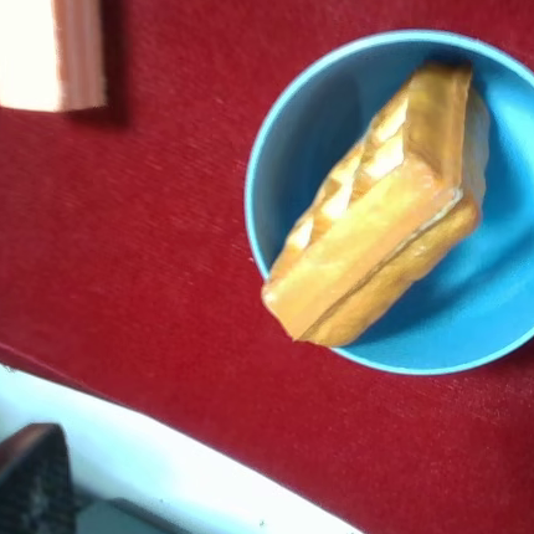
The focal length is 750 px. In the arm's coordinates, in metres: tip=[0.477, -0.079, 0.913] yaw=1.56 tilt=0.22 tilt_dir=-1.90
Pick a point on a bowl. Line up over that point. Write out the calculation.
Bowl: pixel (501, 285)
Spot straight below the gripper: (422, 267)
Offset right in the picture ≈ 0.024 m
Offset up in the picture ≈ -0.024 m
Picture right, in the arm's axes = (cos(yaw), sin(yaw)) = (cos(1.56), sin(1.56)) = (0.011, 1.000)
Picture up, in the arm's axes = (-sin(yaw), cos(yaw)) = (-1.000, 0.011)
Move = offset right × picture right + offset up × picture up = 0.024 × (0.011, 1.000) + (-0.024) × (-1.000, 0.011) = (0.024, 0.024) m
New position = tip + move = (0.477, -0.079) + (0.024, 0.024) = (0.501, -0.055) m
Length of the move = √(0.024² + 0.024²) = 0.034 m
Already lined up (within 0.02 m)? 0.034 ≥ 0.02, so no
